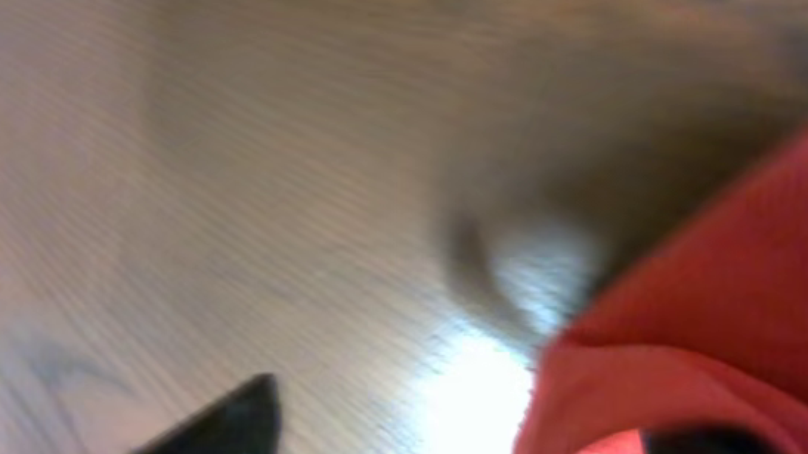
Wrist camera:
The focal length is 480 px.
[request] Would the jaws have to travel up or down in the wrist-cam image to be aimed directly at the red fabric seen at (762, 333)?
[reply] Up.
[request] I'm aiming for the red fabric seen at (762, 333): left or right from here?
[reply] Right.
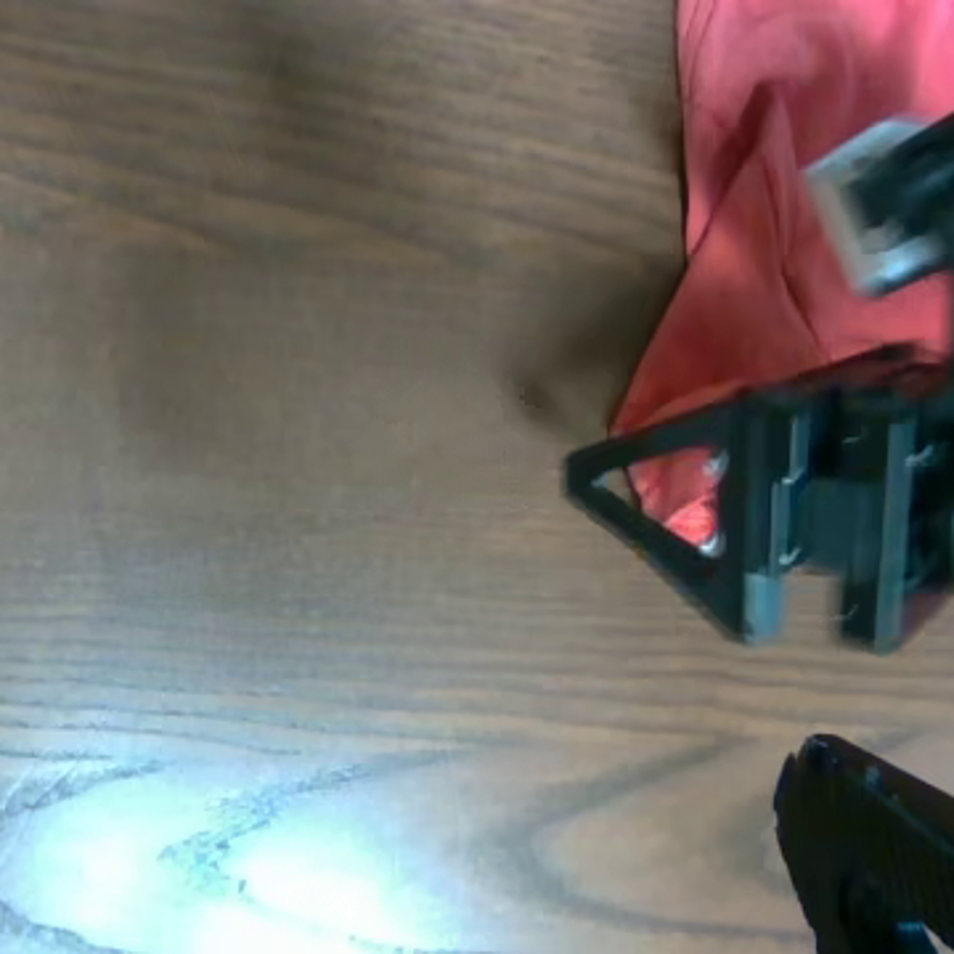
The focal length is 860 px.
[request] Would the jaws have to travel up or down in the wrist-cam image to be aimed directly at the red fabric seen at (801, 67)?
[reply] Up.
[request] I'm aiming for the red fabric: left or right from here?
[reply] Right.
